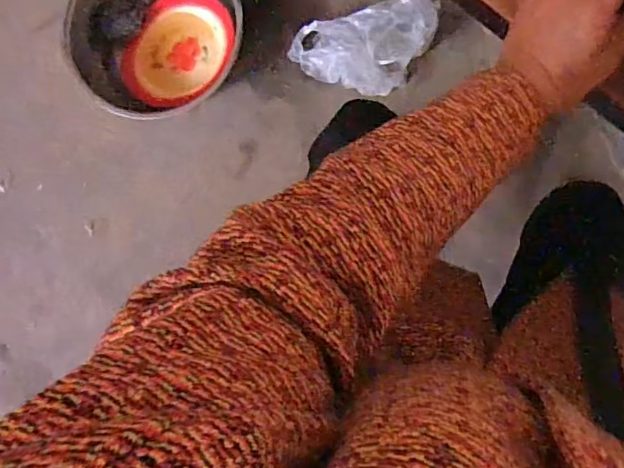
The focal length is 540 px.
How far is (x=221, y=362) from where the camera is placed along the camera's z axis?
0.709 ft

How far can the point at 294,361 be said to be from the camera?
24.0 centimetres

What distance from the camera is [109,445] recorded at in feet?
0.506

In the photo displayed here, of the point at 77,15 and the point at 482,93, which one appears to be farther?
the point at 77,15

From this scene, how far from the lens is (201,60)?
1.022m

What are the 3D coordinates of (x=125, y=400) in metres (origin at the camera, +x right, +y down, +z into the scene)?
(-0.065, 0.058, 0.196)

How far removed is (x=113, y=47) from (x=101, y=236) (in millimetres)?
364

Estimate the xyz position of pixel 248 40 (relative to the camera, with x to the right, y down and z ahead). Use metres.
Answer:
(-0.119, -0.368, 1.032)

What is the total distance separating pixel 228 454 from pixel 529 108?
0.285 metres

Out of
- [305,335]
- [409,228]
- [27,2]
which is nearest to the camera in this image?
[305,335]

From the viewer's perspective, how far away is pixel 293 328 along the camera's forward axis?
0.831 feet

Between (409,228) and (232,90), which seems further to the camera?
(232,90)

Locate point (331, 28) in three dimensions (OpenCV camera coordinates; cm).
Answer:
(3.6, -37.1, 96.7)

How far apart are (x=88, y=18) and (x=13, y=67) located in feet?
1.845

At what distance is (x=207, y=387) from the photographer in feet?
0.673

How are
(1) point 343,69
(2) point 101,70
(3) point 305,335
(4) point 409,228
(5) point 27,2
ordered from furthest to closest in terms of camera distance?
1. (5) point 27,2
2. (2) point 101,70
3. (1) point 343,69
4. (4) point 409,228
5. (3) point 305,335

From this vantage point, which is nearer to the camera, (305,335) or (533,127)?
(305,335)

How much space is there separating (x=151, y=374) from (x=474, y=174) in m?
0.223

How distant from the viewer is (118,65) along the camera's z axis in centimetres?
107.3

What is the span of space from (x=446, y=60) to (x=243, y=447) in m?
0.946

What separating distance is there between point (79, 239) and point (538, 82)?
93.5 cm

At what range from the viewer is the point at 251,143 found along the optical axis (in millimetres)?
1062

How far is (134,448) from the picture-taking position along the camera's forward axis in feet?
0.512
